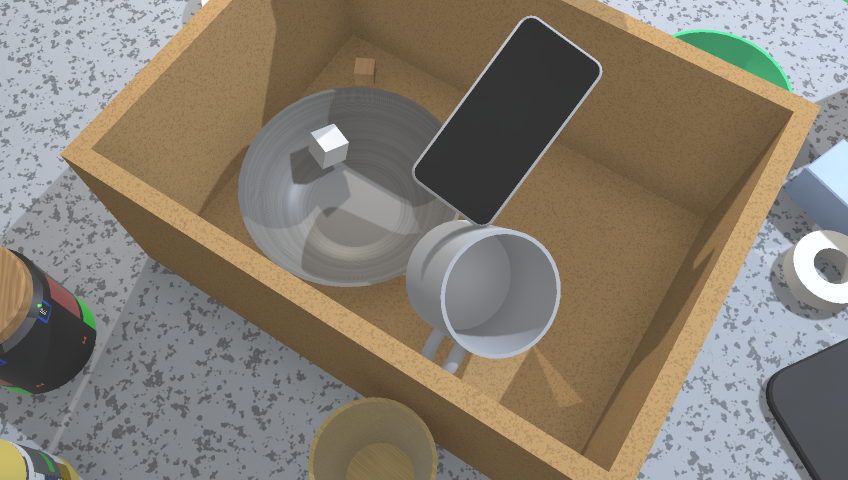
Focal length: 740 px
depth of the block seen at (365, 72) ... 68 centimetres
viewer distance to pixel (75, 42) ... 72 centimetres
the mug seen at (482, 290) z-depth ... 58 centimetres
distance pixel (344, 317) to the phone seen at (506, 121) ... 18 centimetres
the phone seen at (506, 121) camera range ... 51 centimetres
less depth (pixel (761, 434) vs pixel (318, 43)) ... Pixel (761, 434)
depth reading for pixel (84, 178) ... 50 centimetres
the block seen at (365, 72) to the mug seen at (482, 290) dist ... 24 centimetres
